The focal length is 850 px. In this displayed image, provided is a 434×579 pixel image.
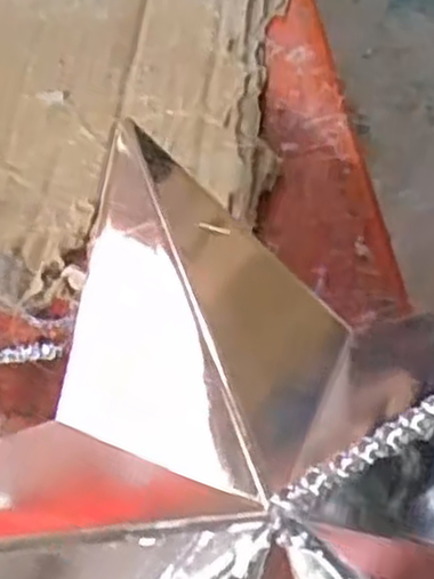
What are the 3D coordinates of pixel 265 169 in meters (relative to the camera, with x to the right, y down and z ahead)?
(0.019, -0.046, 0.322)

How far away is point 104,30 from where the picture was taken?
14.96 inches

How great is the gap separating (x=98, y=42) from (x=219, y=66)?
0.059 meters

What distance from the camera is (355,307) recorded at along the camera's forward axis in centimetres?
28.8

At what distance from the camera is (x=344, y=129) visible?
33.8 cm

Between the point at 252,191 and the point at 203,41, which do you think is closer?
the point at 252,191

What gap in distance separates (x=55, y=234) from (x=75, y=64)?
0.322 feet

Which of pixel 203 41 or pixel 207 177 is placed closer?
pixel 207 177

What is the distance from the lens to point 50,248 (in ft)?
0.978

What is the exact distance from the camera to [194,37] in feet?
1.225

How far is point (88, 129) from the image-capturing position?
345 mm

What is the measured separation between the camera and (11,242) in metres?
0.303

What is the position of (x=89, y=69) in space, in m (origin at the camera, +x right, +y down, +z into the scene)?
(-0.055, -0.096, 0.362)

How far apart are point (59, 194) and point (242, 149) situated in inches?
2.87

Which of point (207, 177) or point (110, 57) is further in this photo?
point (110, 57)

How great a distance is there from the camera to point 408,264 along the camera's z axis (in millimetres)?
832

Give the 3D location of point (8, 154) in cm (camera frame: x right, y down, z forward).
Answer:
(-8.4, -5.4, 33.9)

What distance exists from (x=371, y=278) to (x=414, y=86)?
44.94 inches

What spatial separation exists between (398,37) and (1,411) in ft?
4.156

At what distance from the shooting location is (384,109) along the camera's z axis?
4.390 ft
